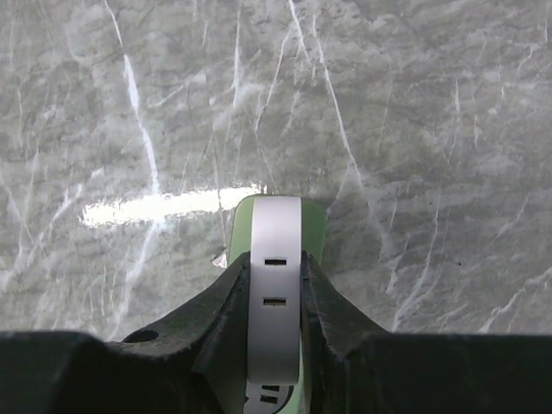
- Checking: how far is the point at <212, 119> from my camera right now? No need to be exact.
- approx. 0.23m
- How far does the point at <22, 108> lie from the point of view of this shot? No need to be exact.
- approx. 0.24m
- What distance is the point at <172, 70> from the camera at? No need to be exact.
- approx. 0.23m
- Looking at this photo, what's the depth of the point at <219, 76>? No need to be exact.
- approx. 0.23m
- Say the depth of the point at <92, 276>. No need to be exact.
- approx. 0.23m
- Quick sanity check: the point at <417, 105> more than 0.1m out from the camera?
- yes
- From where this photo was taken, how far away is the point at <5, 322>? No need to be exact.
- approx. 0.24m
